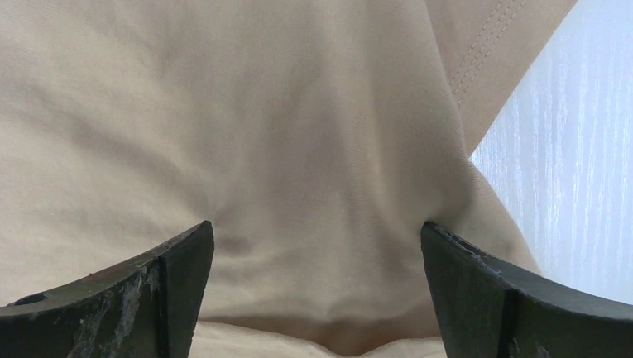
- Give me the depth of point 332,264.
- Approx. 6.0 inches.
- Is point 187,298 more in the foreground than point 357,155? Return a boolean.
- True
- Point 598,236 — depth?
- Approx. 5.7 inches.
